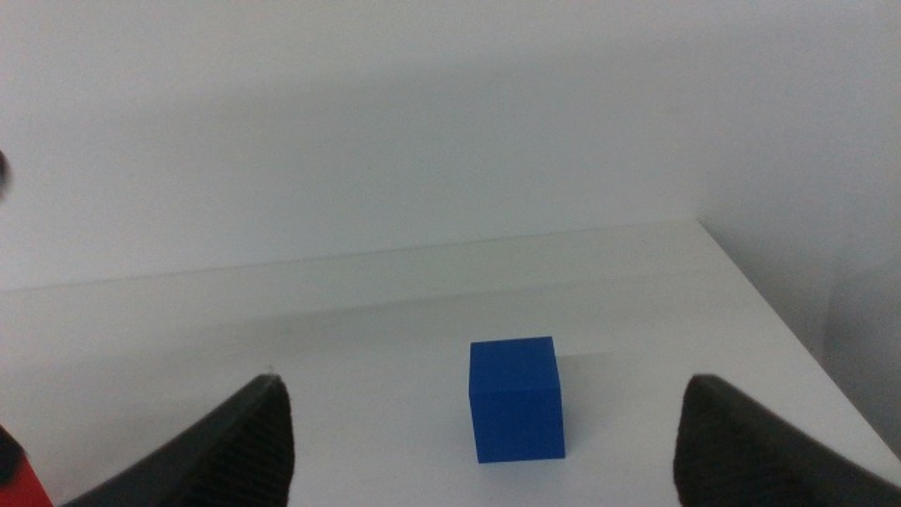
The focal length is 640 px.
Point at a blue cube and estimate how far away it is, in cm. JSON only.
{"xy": [517, 400], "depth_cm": 34.1}
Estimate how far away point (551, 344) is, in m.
0.370
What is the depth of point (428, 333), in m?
0.509
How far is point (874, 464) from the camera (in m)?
0.335
